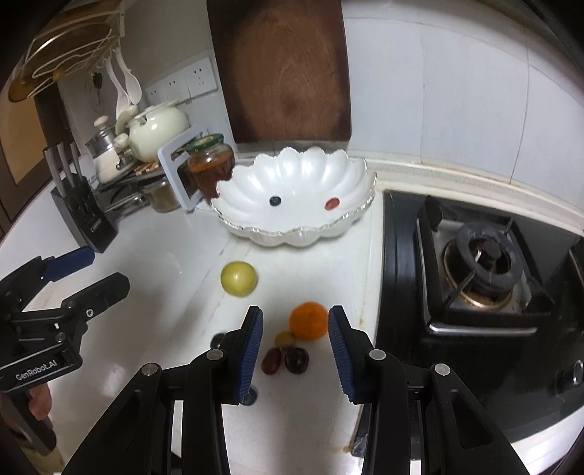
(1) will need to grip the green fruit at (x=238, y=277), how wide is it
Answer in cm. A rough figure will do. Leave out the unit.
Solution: 5
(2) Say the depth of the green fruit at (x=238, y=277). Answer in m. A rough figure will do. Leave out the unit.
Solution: 0.27
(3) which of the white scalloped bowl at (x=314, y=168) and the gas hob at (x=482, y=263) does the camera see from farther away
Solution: white scalloped bowl
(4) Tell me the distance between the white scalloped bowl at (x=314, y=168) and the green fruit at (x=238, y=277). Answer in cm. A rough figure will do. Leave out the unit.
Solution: 30
